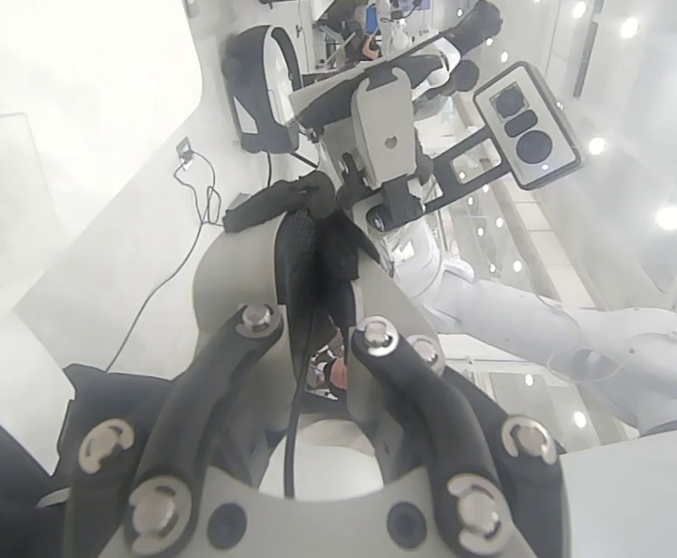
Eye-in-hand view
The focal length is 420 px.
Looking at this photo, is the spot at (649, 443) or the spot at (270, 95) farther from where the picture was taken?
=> The spot at (270, 95).
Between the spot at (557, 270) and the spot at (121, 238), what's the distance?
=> 5.19 meters.
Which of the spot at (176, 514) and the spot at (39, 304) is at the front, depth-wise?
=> The spot at (176, 514).
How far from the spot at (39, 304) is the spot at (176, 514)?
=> 1.29 meters.
